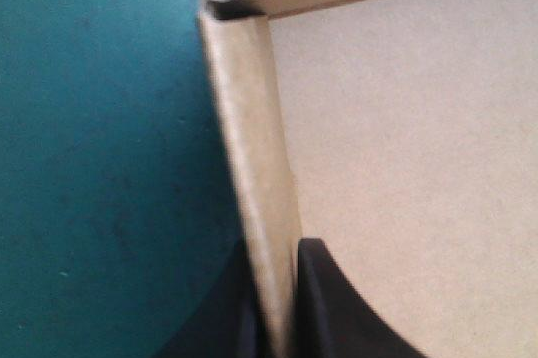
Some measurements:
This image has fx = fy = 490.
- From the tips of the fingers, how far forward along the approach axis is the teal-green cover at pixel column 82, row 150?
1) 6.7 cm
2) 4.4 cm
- 1
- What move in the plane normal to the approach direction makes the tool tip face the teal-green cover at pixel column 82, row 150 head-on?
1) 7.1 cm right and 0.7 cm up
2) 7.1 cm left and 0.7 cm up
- 2
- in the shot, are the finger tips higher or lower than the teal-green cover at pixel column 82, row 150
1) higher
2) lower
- 2
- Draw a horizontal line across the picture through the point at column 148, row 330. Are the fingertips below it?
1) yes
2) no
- 2
